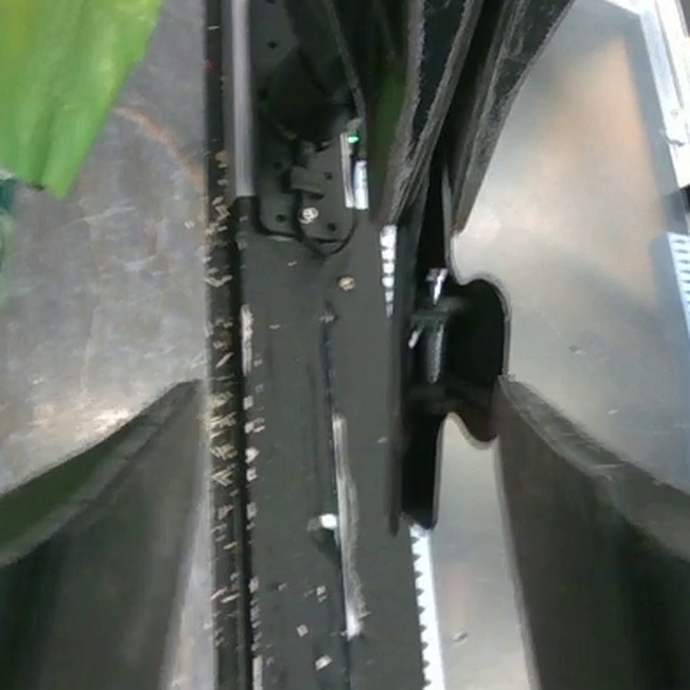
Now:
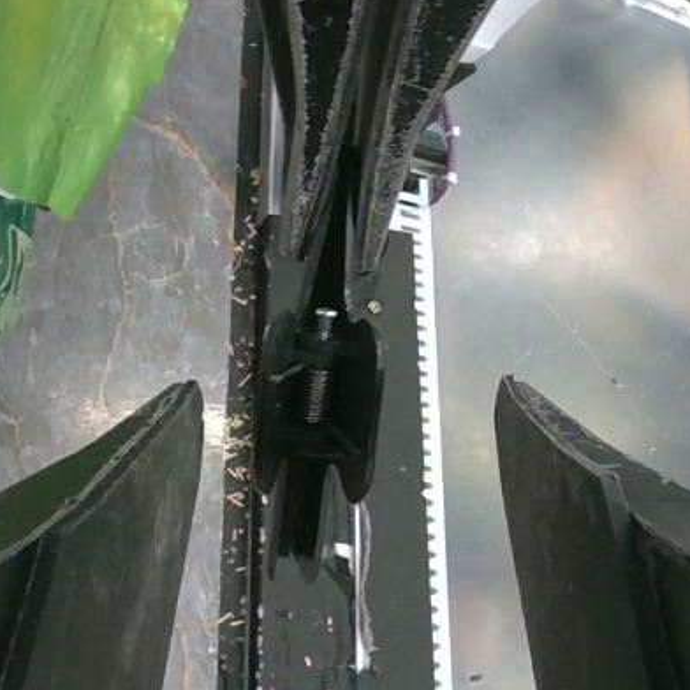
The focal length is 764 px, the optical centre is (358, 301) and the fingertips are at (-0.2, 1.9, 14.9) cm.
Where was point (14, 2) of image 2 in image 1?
out of view
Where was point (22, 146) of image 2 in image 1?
[15, 125]
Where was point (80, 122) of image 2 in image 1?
[68, 101]
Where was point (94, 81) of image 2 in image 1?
[80, 60]
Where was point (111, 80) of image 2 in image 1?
[97, 59]
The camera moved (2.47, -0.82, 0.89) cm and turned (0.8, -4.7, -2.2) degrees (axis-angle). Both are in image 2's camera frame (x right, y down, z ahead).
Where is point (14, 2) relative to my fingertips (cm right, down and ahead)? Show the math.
In image 1: out of view, so can't triangulate
Depth ~ 27.6 cm
Right of the camera ~ -12.6 cm
Down from the camera ~ -10.9 cm
Offset = (right, down, depth) - fingertips = (-12.6, -10.9, 27.6) - (-0.2, 1.9, 14.9) = (-12.4, -12.8, 12.7) cm
Is that point where the fingertips would close? no
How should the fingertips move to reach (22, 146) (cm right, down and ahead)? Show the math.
In image 1: (15, 125)
Lens distortion: small
With the camera's turn undone = (15, 125) rotated by (-0.8, 4.7, 2.2) degrees = (95, 130)
Disparity in x = 95 - 22 = 73 px
Pixels from centre = 95 - 358 = -263 px
Depth = (focal length * move right - pixels from centre * move ahead) / disparity = (764 * 2.47 - (-263) * 0.89) / 73 = (1887.08 - (-234.07)) / 73 = 2121.15 / 73 = 29.1 cm
Right of the camera = (x - centre x) * depth / focal length = (22 - 358) * 29.1 / 764 = -12.8 cm
Down from the camera = (y - centre y) * depth / focal length = (146 - 301) * 29.1 / 764 = -5.9 cm
Offset = (right, down, depth) - fingertips = (-12.8, -5.9, 29.1) - (-0.2, 1.9, 14.9) = (-12.6, -7.8, 14.2) cm
Is that point where the fingertips would close? no
